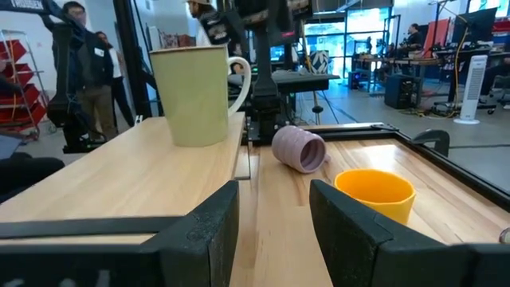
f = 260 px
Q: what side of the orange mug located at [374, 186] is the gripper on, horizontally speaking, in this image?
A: left
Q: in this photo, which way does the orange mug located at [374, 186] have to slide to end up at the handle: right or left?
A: left
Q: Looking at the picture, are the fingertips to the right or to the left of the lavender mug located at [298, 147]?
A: left
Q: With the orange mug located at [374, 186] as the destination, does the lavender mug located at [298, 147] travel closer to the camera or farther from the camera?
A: closer
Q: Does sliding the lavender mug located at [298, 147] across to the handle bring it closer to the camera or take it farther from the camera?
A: closer
